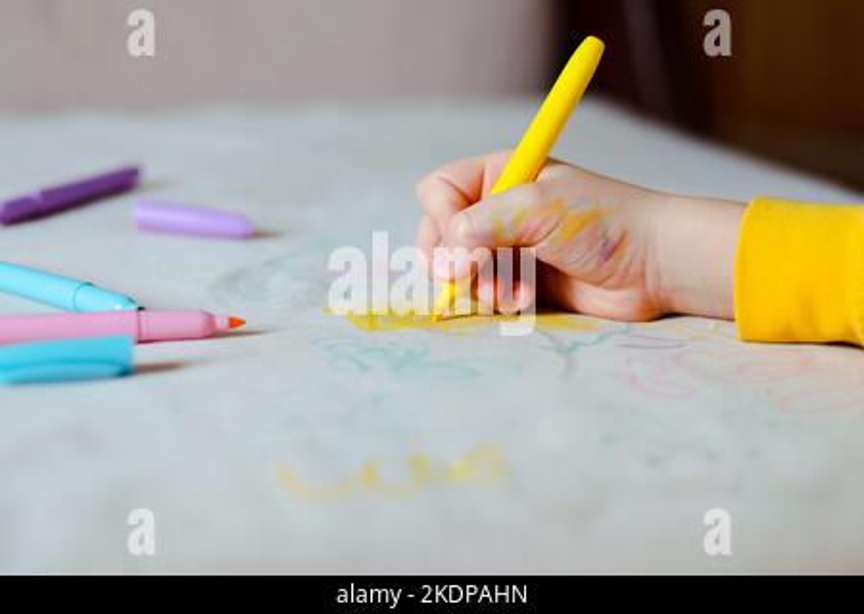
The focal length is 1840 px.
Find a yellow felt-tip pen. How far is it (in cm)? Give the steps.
Position in the image: (542, 135)
Edge pixels: (432, 319), (598, 39)
Apparent size = √((598 - 432)² + (319 - 39)²) = 326 px
Real size ≈ 12.5 cm
Depth = focal length × real size / apparent size = 1840 × 12.5 / 326 = 70.6 cm
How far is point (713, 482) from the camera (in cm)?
57.6
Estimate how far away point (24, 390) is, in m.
0.619
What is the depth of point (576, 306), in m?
0.719
